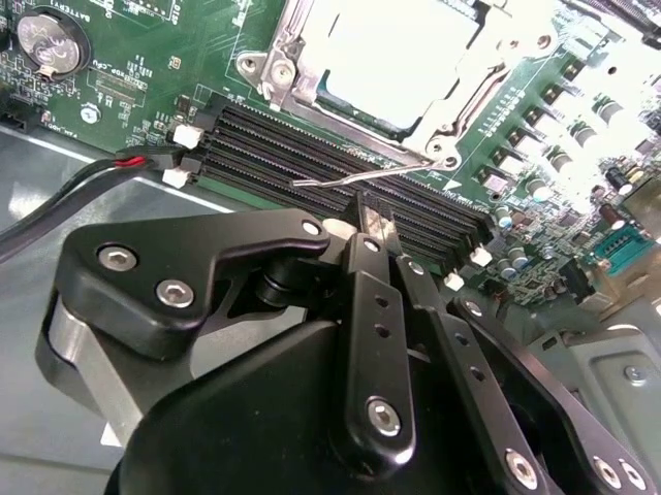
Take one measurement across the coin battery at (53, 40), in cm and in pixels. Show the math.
Real size ≈ 2.4 cm
Edges: (24, 56), (80, 26)
Apparent size = sqrt((80 - 24)^2 + (56 - 26)^2) = 64 px
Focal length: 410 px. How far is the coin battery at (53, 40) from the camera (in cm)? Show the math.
Distance from the camera = focal length * real size / apparent size = 410 * 2.4 / 64 = 15.4 cm
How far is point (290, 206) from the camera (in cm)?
19.5
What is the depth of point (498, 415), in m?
0.075
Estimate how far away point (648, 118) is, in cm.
16.8
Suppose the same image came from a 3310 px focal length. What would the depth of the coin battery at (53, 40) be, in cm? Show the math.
Distance from the camera = focal length * real size / apparent size = 3310 * 2.4 / 64 = 124.1 cm
